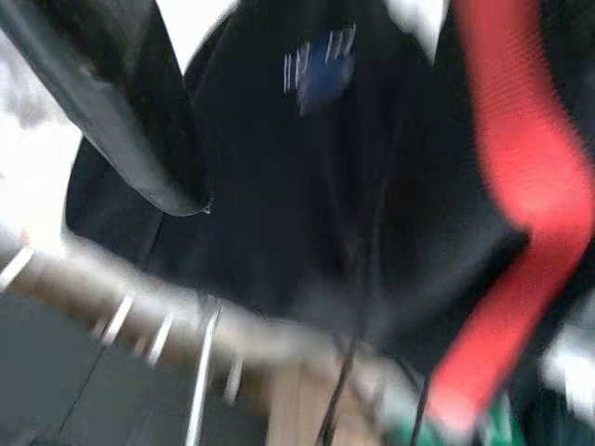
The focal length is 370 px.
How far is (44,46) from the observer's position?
67mm

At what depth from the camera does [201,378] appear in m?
0.866

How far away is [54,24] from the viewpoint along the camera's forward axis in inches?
2.51

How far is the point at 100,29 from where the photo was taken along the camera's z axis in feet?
0.235

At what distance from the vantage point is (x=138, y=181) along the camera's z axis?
7.7 cm
